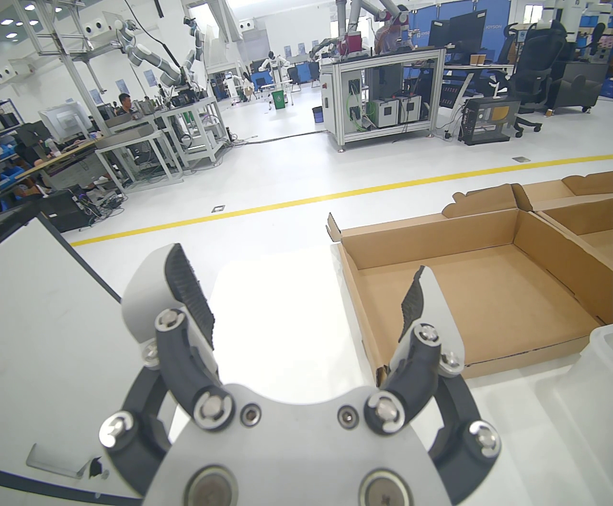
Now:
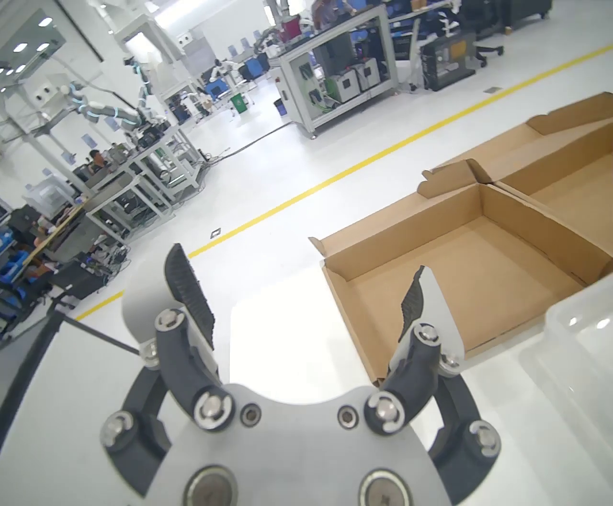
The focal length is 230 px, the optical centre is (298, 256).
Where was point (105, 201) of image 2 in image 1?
[118, 143]
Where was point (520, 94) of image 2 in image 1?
[546, 170]
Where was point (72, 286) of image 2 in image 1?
[56, 215]
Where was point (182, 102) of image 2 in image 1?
[224, 81]
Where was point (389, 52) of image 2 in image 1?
[435, 96]
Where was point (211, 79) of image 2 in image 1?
[260, 69]
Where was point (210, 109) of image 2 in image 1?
[250, 97]
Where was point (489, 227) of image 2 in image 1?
[518, 256]
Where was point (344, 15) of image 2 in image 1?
[405, 47]
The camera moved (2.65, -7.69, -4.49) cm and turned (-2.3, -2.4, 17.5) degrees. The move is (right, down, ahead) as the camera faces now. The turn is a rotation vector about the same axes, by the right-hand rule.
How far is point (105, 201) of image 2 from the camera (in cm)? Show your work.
Same point in image 1: (118, 143)
Lens distortion: too large to triangulate
Depth by eye ≈ 309.6 cm
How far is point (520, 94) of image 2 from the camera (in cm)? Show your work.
Same point in image 1: (546, 170)
Lens distortion: too large to triangulate
Depth by eye ≈ 175.1 cm
